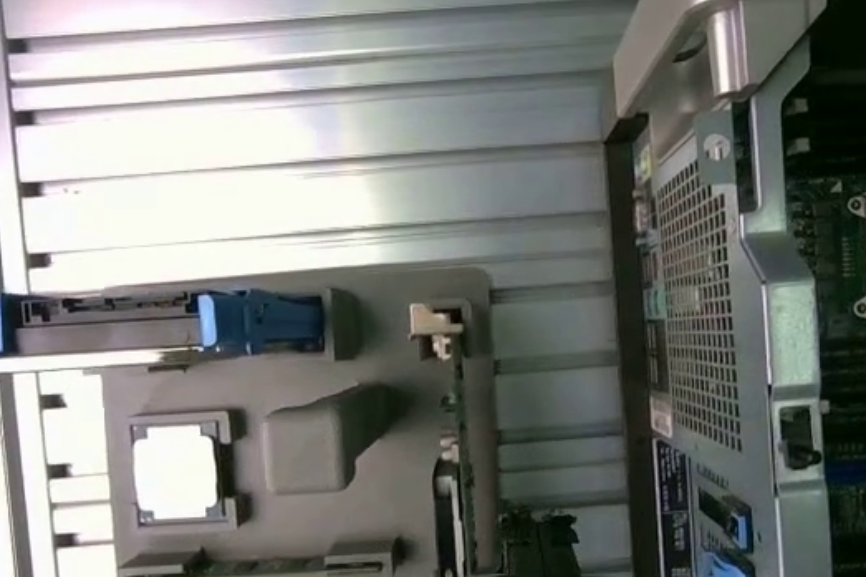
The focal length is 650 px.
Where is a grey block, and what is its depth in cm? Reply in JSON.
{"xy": [315, 440], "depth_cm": 22.3}
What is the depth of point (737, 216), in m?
0.22
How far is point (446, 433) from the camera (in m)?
0.30
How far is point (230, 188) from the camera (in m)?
0.37
